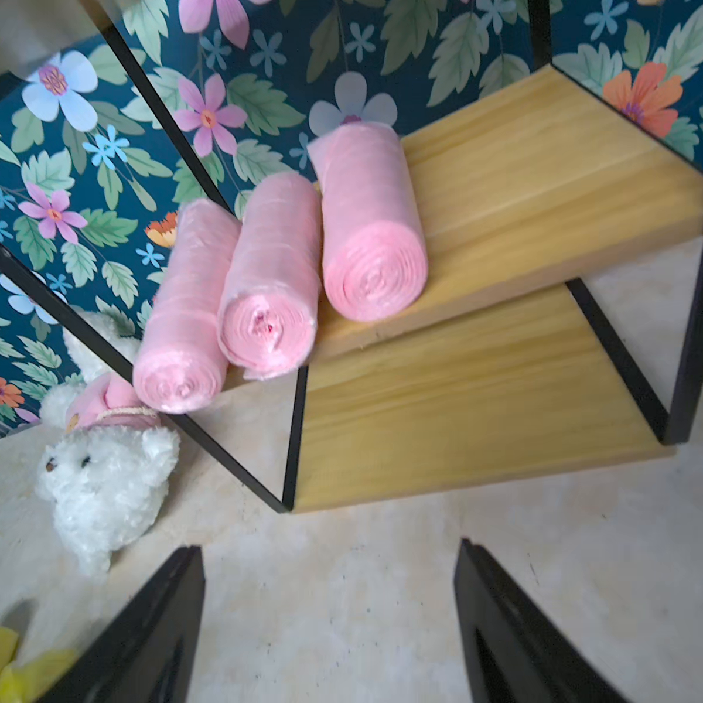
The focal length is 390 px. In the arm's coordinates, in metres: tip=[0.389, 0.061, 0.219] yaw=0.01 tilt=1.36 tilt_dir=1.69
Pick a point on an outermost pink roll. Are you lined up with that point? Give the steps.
Outermost pink roll: at (375, 257)
Spot straight below the gripper: below the picture
Offset right in the picture ≈ 0.024 m
Offset up in the picture ≈ 0.112 m
Picture right, in the arm's axes = (cos(yaw), sin(yaw)) = (cos(0.01), sin(0.01)) = (1.000, 0.010)
Picture up, in the arm's axes = (-sin(yaw), cos(yaw)) = (-0.010, 1.000)
Move = offset right * picture right + offset up * picture up = 0.024 * (1.000, 0.010) + 0.112 * (-0.010, 1.000) = (0.023, 0.112) m
New position = tip + move = (0.389, 0.061) + (0.023, 0.112) = (0.412, 0.173) m
Distance to move = sqrt(0.023^2 + 0.112^2) = 0.114 m
Lined up (within 0.02 m)? 0.114 >= 0.02, so no
